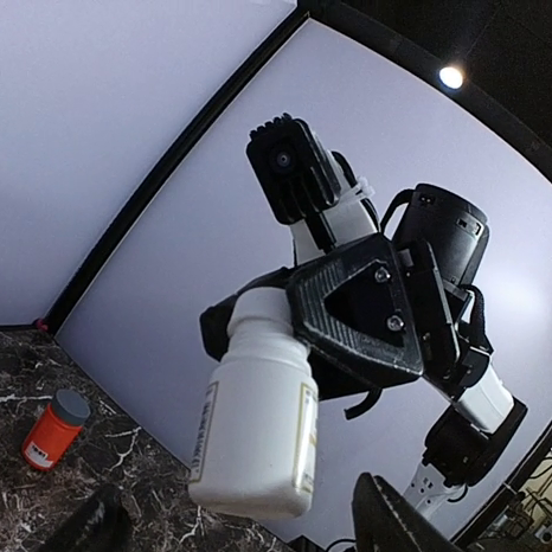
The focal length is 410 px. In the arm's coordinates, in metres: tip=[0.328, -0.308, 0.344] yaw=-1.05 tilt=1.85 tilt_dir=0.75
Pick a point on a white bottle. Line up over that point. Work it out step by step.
White bottle: at (252, 462)
Where the gripper would land: (244, 501)
Offset right in the picture ≈ -0.004 m
Offset up in the picture ≈ 0.002 m
Picture right, in the arm's axes = (cos(yaw), sin(yaw)) = (cos(-1.05), sin(-1.05)) = (0.498, -0.867)
Picture up, in the arm's axes = (-sin(yaw), cos(yaw)) = (0.867, 0.498)
Move = offset right × picture right + offset up × picture up = -0.004 × (0.498, -0.867) + 0.002 × (0.867, 0.498) = (0.000, 0.004) m
Target = tip + move = (0.328, -0.308) + (0.000, 0.004) = (0.328, -0.304) m
Distance to move = √(0.000² + 0.004²) = 0.004 m
Lined up to begin with (within 0.02 m)? 0.004 < 0.02, so yes
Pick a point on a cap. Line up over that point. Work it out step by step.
Cap: at (69, 405)
Where the gripper would land: (244, 501)
Offset right in the picture ≈ -0.101 m
Offset up in the picture ≈ 0.355 m
Picture right, in the arm's axes = (cos(yaw), sin(yaw)) = (cos(-1.05), sin(-1.05)) = (0.498, -0.867)
Picture up, in the arm's axes = (-sin(yaw), cos(yaw)) = (0.867, 0.498)
Move = offset right × picture right + offset up × picture up = -0.101 × (0.498, -0.867) + 0.355 × (0.867, 0.498) = (0.257, 0.264) m
Target = tip + move = (0.328, -0.308) + (0.257, 0.264) = (0.585, -0.044) m
Distance to move = √(0.257² + 0.264²) = 0.368 m
Lined up to begin with (within 0.02 m)? 0.368 ≥ 0.02, so no
